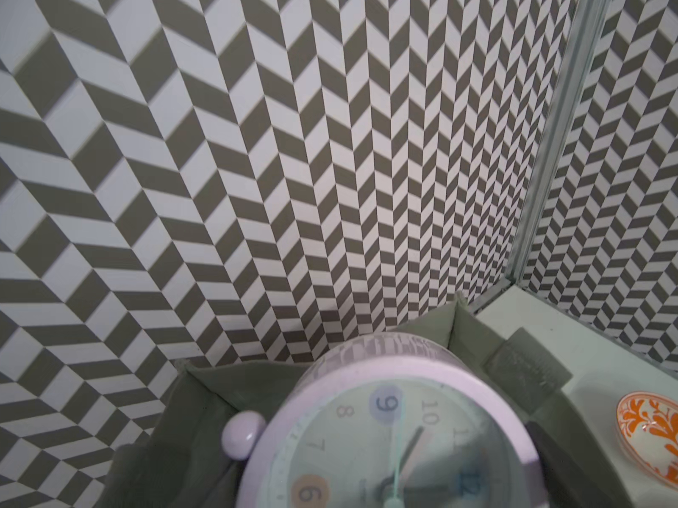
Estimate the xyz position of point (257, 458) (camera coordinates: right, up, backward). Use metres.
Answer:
(-0.022, -0.053, -0.080)

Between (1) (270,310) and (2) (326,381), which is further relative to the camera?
(1) (270,310)

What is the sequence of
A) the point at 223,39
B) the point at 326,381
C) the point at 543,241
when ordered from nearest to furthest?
the point at 326,381 → the point at 223,39 → the point at 543,241

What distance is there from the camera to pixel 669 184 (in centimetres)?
38.5

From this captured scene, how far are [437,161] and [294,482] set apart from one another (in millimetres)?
363

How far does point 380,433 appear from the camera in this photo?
0.091 m

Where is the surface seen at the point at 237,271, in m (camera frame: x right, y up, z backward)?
(-0.096, -0.017, -0.287)

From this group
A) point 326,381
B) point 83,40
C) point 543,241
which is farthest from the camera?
point 543,241

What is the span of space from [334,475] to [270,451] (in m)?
0.025

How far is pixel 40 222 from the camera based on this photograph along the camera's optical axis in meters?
0.202

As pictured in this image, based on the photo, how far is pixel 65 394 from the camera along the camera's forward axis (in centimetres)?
25.3

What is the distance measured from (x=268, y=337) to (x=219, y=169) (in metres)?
0.183

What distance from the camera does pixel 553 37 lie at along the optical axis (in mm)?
378

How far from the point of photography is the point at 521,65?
0.371m

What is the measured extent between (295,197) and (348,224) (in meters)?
0.074

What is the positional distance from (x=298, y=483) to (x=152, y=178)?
214mm

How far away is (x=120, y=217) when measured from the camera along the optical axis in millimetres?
223

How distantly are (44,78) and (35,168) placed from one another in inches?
1.88

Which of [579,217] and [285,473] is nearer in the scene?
[285,473]

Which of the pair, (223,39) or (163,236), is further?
(163,236)

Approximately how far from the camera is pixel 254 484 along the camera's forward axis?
0.077 metres

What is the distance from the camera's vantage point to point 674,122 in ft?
1.184

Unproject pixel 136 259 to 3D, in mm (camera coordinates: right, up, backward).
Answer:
(-155, -5, -239)
